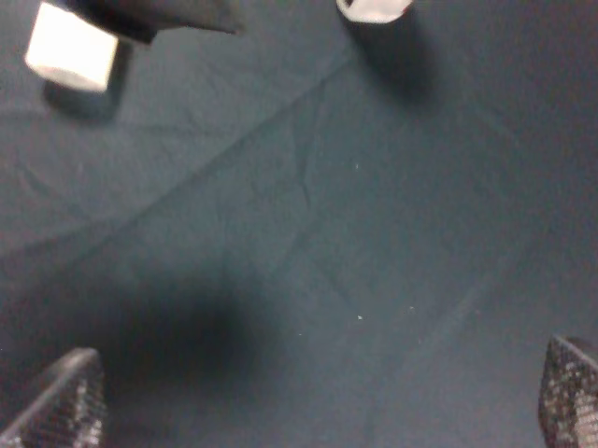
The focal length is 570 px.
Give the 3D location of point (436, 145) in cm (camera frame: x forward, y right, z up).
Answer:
(47.0, 11.2, 6.6)

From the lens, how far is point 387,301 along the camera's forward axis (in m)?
0.44

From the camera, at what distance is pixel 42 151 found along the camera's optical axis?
16.04 inches

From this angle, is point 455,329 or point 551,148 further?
point 551,148

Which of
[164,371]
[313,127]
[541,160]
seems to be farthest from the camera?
[541,160]

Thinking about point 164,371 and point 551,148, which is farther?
point 551,148

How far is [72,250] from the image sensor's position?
404 mm

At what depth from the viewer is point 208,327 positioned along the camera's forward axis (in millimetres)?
415

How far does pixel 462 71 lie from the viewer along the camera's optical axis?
1.584 ft

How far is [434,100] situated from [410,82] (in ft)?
0.08

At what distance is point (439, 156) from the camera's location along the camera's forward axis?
46.9cm

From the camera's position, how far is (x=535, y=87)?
49.6cm

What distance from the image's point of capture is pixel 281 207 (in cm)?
43.7

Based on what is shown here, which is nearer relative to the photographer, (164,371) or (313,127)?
(164,371)

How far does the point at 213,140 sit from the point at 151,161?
4.8 cm

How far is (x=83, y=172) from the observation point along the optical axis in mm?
411

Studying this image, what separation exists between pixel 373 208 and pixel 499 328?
14.0 centimetres

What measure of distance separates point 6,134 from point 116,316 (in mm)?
150

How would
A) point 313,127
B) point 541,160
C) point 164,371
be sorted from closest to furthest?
point 164,371
point 313,127
point 541,160

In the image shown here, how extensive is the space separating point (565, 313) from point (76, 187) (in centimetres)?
39.7

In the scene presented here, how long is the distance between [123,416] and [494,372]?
28.2 cm

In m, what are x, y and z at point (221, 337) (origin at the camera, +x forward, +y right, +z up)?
(0.416, -0.058, -0.082)

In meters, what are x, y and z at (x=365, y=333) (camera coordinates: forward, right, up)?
(0.438, 0.050, -0.084)
